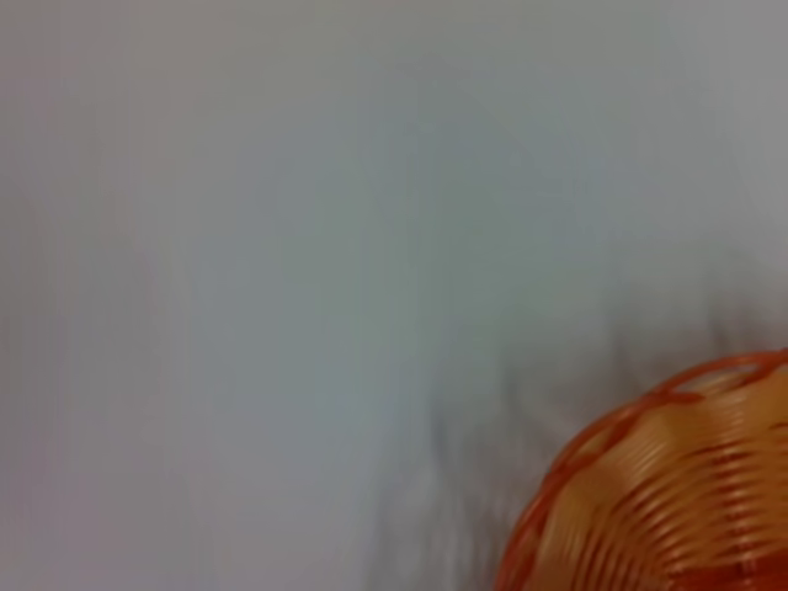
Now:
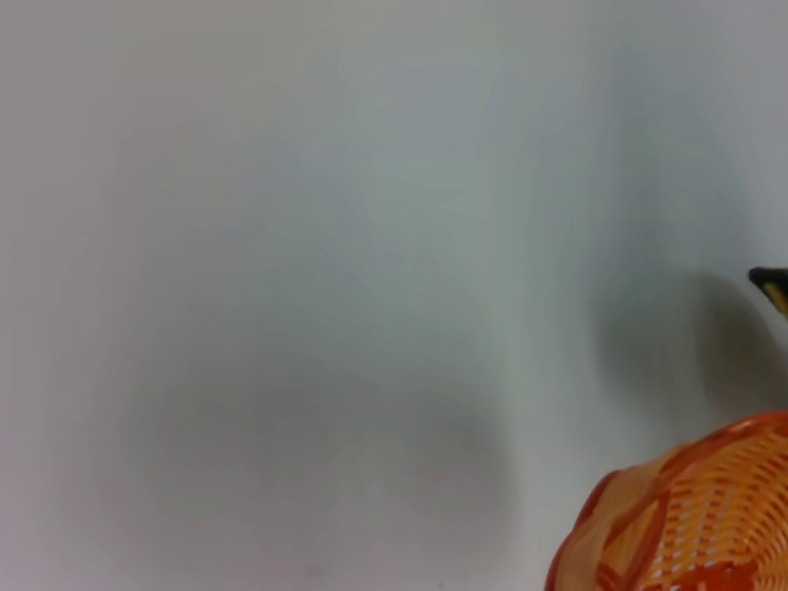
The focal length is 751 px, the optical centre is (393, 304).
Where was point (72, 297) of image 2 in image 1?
[387, 168]
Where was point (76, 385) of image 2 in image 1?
[406, 288]
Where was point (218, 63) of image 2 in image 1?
out of view
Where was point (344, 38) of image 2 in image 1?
out of view
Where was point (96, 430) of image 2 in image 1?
[437, 346]
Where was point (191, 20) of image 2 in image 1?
out of view
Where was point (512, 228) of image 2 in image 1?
out of view
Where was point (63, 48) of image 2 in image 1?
out of view
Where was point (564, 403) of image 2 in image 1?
out of view
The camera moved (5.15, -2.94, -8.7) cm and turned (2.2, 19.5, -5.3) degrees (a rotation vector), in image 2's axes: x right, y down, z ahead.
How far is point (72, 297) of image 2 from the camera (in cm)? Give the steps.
In image 1: (387, 168)
Lens distortion: small
With the camera's turn undone = (387, 168) rotated by (-2.2, -19.5, 5.3) degrees = (134, 178)
Shift in y = 178 - 297 = -119 px
Pixels from centre = 178 - 304 = -126 px
Depth = (focal length * move down - pixels from centre * move ahead) / shift = (751 * (-2.94) - (-126) * (-8.7)) / (-119) = (-2207.94 - 1096.2) / (-119) = -3304.14 / (-119) = 27.8 cm
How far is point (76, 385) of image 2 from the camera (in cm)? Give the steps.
In image 1: (406, 288)
Lens distortion: small
With the camera's turn undone = (406, 288) rotated by (-2.2, -19.5, 5.3) degrees = (142, 306)
Shift in y = 306 - 385 = -79 px
Pixels from centre = 306 - 304 = 2 px
Depth = (focal length * move down - pixels from centre * move ahead) / shift = (751 * (-2.94) - 2 * (-8.7)) / (-79) = (-2207.94 - (-17.4)) / (-79) = -2190.54 / (-79) = 27.7 cm
